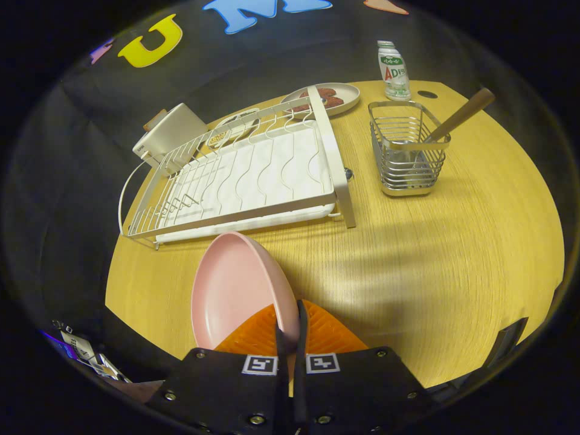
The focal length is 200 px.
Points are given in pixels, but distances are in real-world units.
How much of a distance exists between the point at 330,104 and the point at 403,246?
377 mm

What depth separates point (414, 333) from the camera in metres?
0.128

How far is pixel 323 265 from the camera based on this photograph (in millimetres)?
212

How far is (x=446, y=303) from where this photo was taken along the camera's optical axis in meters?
0.129

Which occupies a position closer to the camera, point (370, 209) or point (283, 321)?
point (283, 321)

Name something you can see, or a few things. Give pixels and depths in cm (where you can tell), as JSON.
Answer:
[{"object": "patterned dish", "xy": [232, 127], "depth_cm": 35.3}, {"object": "spoon", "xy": [458, 116]}, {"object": "wooden table", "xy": [443, 260], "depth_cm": 15.7}, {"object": "metal wire basket", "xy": [408, 148]}, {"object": "white box", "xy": [170, 136], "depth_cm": 42.1}, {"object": "pink plate", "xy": [234, 290], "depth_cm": 20.3}]

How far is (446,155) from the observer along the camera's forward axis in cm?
22.3

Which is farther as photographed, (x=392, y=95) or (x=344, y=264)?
(x=392, y=95)

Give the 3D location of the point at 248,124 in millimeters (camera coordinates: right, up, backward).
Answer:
(-106, 271, -444)

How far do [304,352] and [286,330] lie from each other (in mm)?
25

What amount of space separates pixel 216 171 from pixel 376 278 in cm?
36.9

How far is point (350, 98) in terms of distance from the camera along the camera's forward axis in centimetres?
37.7

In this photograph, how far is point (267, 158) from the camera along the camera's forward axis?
1.152ft

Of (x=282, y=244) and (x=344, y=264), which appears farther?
(x=282, y=244)

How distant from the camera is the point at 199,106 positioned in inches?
23.07

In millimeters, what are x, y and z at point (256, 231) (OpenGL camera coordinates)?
(-48, -22, -280)

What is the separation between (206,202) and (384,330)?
361mm

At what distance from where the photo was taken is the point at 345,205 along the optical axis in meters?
0.181
